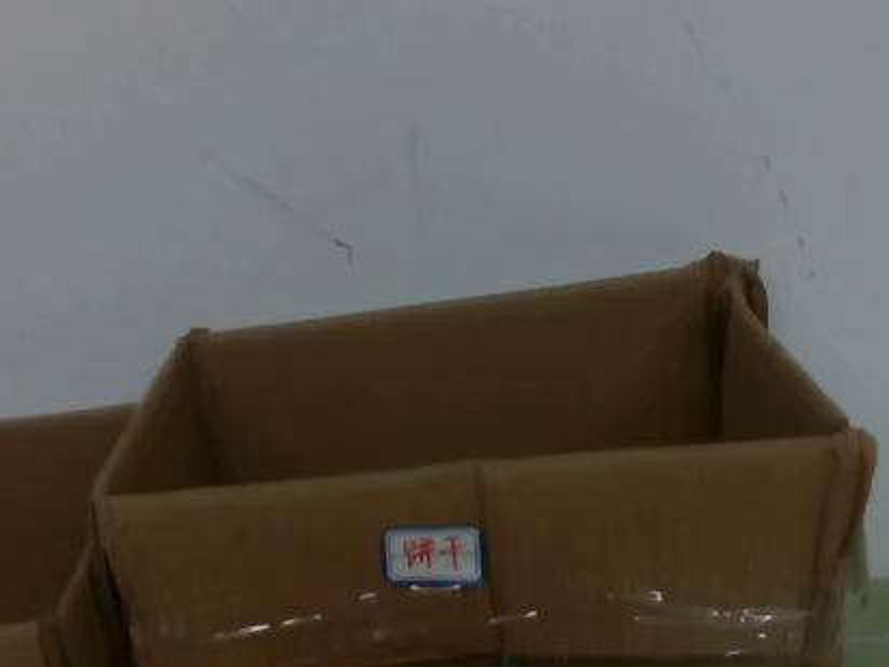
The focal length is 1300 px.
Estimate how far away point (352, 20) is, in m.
0.607
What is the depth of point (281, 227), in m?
0.658
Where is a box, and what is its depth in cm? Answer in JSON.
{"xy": [542, 525], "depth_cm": 48.3}
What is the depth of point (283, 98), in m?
0.626
